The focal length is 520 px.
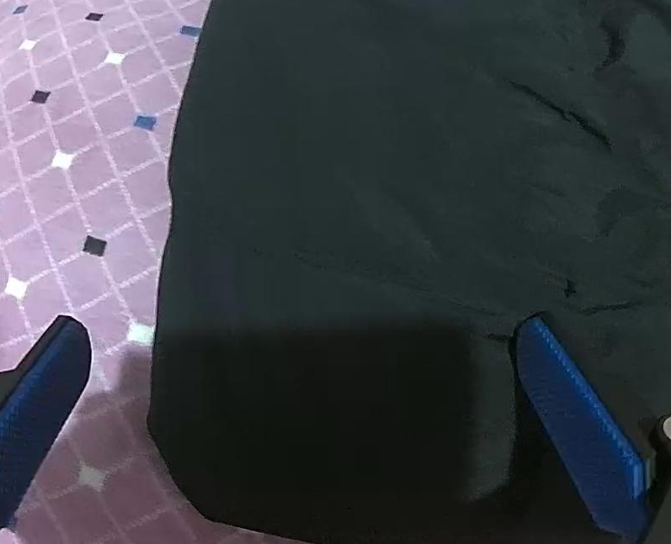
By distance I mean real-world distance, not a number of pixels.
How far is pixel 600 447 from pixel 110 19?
243 mm

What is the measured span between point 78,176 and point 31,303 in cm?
5.1

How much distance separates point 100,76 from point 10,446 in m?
0.168

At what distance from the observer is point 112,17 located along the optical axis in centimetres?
20.4

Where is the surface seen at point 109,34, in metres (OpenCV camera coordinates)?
(-0.102, -0.104, 0.200)

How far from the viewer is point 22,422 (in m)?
0.078

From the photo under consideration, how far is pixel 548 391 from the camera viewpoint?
101mm

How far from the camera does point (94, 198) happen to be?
0.552 ft

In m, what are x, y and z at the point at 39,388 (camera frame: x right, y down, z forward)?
(-0.055, 0.024, 0.086)

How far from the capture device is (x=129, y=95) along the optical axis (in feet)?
0.612

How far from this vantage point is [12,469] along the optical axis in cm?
7.2

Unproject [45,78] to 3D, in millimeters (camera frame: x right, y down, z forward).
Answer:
(-125, -80, 188)

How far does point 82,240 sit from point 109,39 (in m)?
0.101

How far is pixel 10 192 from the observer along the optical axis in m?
0.167

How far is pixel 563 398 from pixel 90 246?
147 mm

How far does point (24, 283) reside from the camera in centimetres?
15.5

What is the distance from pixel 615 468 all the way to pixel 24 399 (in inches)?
3.96

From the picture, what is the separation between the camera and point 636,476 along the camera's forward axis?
67 mm
